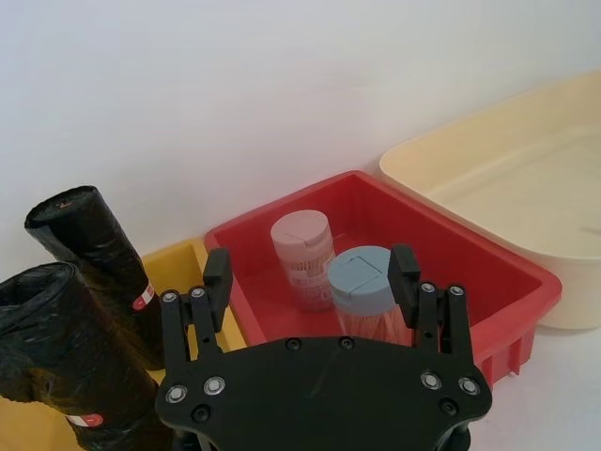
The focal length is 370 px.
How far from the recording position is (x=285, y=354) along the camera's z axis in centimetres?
10.6

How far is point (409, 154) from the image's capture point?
1.389 feet

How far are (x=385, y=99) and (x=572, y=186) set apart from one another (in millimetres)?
231

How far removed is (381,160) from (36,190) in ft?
1.067

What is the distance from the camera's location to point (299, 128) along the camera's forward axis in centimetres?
37.6

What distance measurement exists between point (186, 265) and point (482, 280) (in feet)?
0.865

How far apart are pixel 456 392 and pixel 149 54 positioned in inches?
12.57

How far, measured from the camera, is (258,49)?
1.086ft

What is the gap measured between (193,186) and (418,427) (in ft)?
1.021

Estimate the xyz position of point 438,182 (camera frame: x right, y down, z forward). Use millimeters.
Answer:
(167, -58, 451)

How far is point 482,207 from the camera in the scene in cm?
41.7

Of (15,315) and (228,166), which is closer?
(15,315)

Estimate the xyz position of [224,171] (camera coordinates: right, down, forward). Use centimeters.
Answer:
(-7.5, -5.7, 36.3)

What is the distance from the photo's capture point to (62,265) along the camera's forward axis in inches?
7.14

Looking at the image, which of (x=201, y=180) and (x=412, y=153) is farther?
(x=412, y=153)

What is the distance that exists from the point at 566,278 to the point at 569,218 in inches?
6.60

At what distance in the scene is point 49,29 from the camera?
26.7cm

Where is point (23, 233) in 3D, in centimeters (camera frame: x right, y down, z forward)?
(-23.7, 0.3, 31.2)

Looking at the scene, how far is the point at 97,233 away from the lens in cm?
25.2

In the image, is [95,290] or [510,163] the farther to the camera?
[510,163]

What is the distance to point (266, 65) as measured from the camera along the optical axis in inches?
13.34

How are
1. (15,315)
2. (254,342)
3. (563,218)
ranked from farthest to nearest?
(563,218), (254,342), (15,315)

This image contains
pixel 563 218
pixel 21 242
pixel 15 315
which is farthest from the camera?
pixel 563 218
